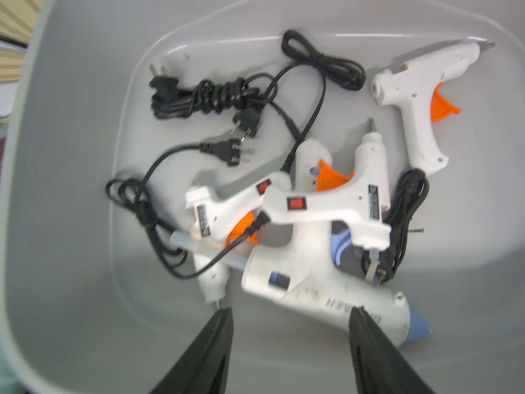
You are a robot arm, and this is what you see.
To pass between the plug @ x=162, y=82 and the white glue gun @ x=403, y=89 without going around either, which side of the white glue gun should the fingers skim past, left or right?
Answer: left
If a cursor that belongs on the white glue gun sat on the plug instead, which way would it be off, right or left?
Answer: left
